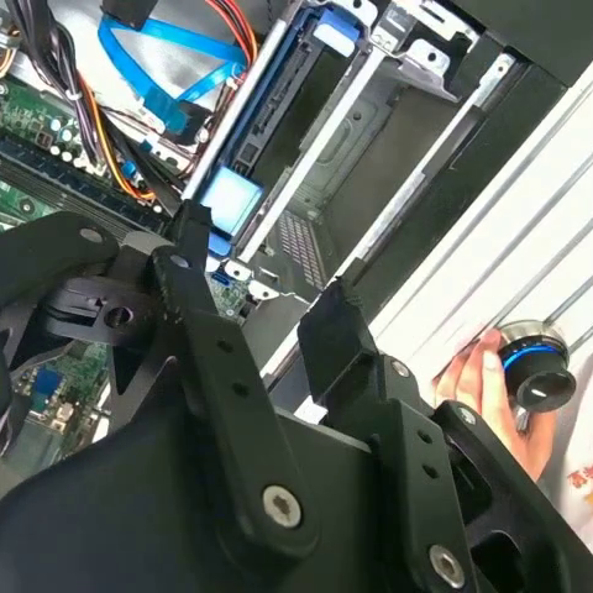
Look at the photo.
<question>Do you know how wide the blue-ringed knob at pixel (531, 370) is, in cm? Round it. Just the number.</question>
<answer>6</answer>
<question>The blue-ringed knob at pixel (531, 370) is how far from the camera, in cm? Round it. Just the number.</question>
<answer>40</answer>
<question>What does the blue-ringed knob at pixel (531, 370) measure lengthwise, in cm? Round it. Just the number.</question>
<answer>8</answer>
